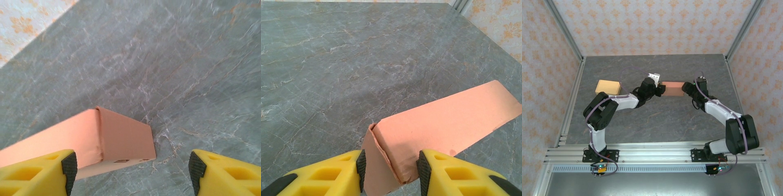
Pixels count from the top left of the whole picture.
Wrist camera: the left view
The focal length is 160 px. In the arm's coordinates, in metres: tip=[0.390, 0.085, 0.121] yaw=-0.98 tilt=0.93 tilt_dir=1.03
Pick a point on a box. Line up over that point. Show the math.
Box: pixel (122, 138)
Where the gripper would land: (178, 156)
Gap right in the image ≈ -0.030 m
Gap up in the image ≈ 0.015 m
Image right, in the arm's axes = (cos(yaw), sin(yaw)) = (cos(-0.98), sin(-0.98)) = (0.557, -0.830)
Image up, in the arm's axes = (-sin(yaw), cos(yaw)) = (0.830, 0.557)
Move = gap right × image right + gap up × image up = -0.030 × (0.557, -0.830) + 0.015 × (0.830, 0.557) = (-0.004, 0.033) m
Target = tip + move = (0.390, 0.085) + (-0.004, 0.033) = (0.386, 0.118) m
Length of the move = √((-0.004)² + 0.033²) = 0.033 m
Lined up before moving (within 0.02 m)? 0.033 ≥ 0.02, so no
